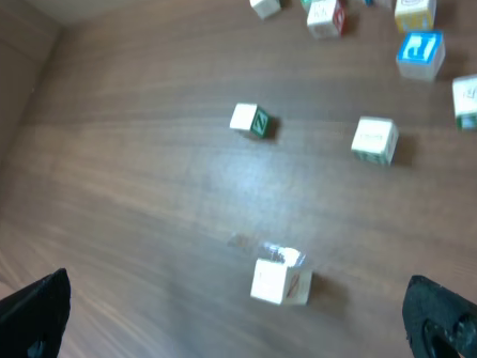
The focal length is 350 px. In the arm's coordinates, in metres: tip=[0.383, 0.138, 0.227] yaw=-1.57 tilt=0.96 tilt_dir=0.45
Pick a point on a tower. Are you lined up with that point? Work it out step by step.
Tower: pixel (280, 278)
Where the gripper would land if lowered straight down: (393, 304)
Error right in the image ≈ -0.073 m
Error up in the image ≈ 0.020 m
Image right, in the arm's axes = (cos(yaw), sin(yaw)) = (cos(-1.57), sin(-1.57)) = (0.001, -1.000)
Image up, in the arm's axes = (-sin(yaw), cos(yaw)) = (1.000, 0.001)
Move = error right · image right + error up · image up = -0.073 · (0.001, -1.000) + 0.020 · (1.000, 0.001) = (0.020, 0.073) m
Target = tip + move = (0.383, 0.138) + (0.020, 0.073) = (0.403, 0.211) m
Length of the move = √(0.020² + 0.073²) = 0.076 m
Lined up (within 0.02 m)? 0.076 ≥ 0.02, so no
